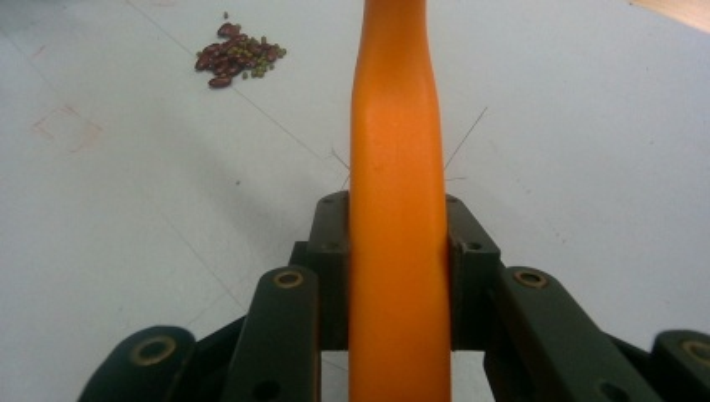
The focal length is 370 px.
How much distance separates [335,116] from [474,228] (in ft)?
0.60

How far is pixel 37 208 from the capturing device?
0.705 ft

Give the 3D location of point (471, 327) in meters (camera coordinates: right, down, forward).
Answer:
(0.025, 0.027, 0.078)

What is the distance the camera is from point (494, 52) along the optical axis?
0.927 feet

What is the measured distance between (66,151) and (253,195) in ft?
0.43

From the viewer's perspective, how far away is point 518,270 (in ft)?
0.24

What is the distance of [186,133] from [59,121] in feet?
0.30

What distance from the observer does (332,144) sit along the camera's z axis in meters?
0.24

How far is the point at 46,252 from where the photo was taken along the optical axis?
20.2 cm

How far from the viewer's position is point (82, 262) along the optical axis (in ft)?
0.66

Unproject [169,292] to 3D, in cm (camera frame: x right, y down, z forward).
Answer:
(-9.8, 4.9, 19.2)

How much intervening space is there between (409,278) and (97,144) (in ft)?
0.81

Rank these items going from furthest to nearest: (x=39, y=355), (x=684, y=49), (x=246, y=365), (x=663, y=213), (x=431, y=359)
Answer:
(x=684, y=49) → (x=663, y=213) → (x=39, y=355) → (x=431, y=359) → (x=246, y=365)

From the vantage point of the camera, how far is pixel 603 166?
0.23 metres

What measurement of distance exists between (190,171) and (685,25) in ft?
1.31

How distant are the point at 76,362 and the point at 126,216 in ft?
0.26

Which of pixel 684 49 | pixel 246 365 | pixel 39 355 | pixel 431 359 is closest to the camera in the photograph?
pixel 246 365

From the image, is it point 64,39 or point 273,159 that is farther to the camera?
point 64,39

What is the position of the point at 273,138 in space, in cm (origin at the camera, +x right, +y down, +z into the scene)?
(-5.3, -4.1, 24.1)

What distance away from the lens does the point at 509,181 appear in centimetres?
22.6

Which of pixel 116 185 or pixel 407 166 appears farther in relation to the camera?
pixel 116 185

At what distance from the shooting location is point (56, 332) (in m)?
0.18

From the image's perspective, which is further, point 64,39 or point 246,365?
point 64,39
